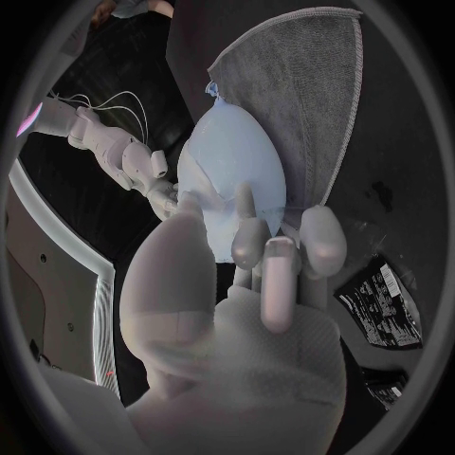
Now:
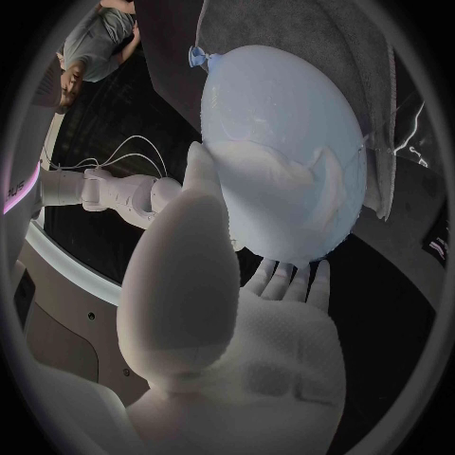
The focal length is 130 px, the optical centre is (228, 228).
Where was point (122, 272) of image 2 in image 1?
[81, 218]
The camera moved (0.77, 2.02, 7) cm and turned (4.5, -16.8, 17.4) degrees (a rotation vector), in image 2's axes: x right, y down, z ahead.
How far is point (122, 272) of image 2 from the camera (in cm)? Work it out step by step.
Match in image 1: (81, 218)
Lens distortion: too large to triangulate
Depth by eye: about 119.4 cm
